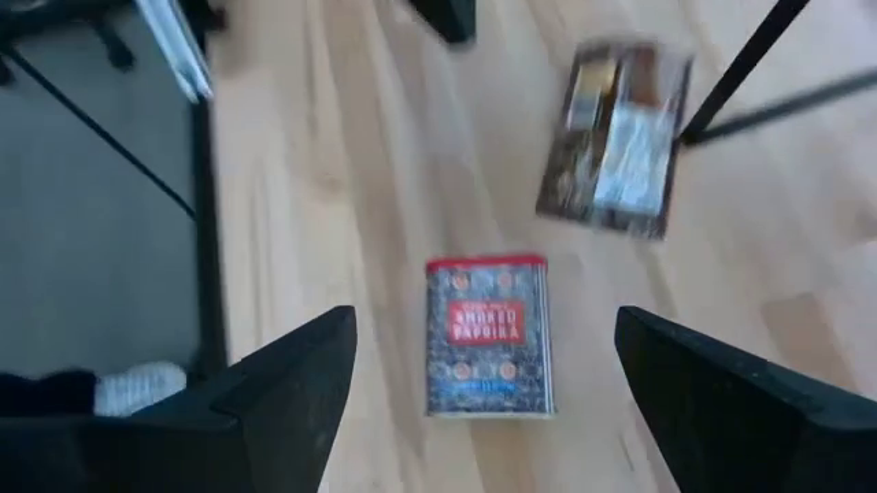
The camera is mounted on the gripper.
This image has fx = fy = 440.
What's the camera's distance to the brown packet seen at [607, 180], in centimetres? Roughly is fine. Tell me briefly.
From the lens, the brown packet seen at [607, 180] is about 28 centimetres away.
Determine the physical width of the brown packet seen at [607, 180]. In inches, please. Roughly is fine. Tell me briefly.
To grasp the brown packet seen at [607, 180], the gripper must open about 3 inches.
